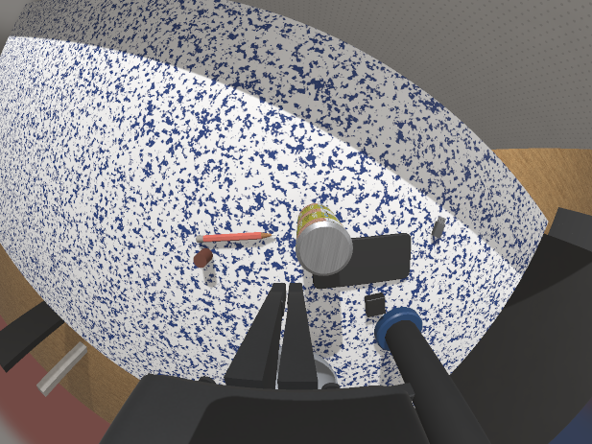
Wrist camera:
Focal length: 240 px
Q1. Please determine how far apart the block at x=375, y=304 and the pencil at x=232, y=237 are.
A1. Roughly 9.6 inches.

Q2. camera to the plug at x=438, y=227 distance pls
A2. 13.1 inches.

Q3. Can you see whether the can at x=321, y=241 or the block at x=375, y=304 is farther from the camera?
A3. The block, it's more distant.

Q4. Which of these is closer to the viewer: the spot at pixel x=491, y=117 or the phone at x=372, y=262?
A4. Looks like the phone at x=372, y=262.

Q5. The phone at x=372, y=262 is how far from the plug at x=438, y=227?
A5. Estimated: 4.8 inches.

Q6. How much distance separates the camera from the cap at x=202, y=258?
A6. About 13.0 inches.

